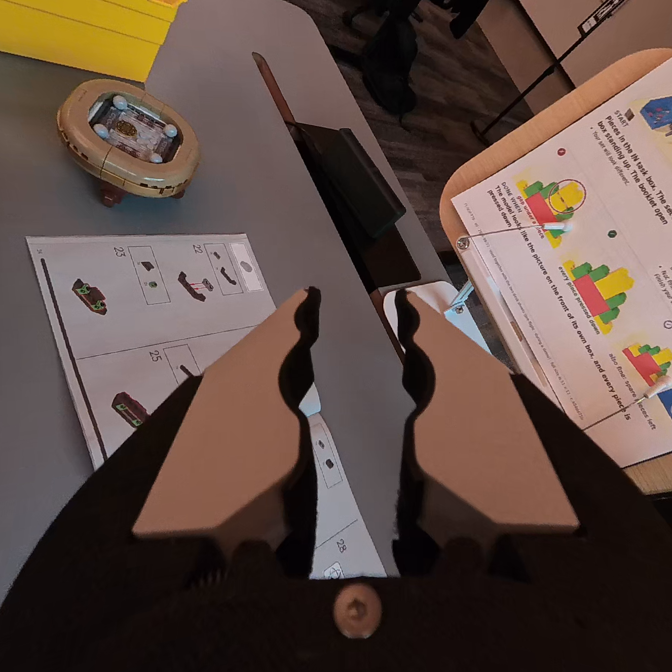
### How far away from the viewer does the wooden stand seen at (558, 110) sit? Measure in inches. Just the number.
13.7

### How far away from the viewer does the spot at (404, 95) sit? Measure in inches. Just the number.
87.0

### How far away from the viewer does the partly built tan oval model seen at (128, 140) sit? Measure in inches. Just the number.
13.3

### How far away from the viewer does the open instruction booklet seen at (152, 303) sit? Measure in inches. Just the number.
13.4

### How far away from the viewer does the spot at (506, 178) sit? Measure in inches. Just the number.
14.6

### How far away from the viewer does the spot at (360, 49) sit? Measure in inches. Just the number.
94.2

### What's the depth of the spot at (523, 173) in this frame? Measure in inches. Just the number.
14.3

### Depth of the spot at (248, 355) from the viewer? Measure in inches. Just the number.
4.0

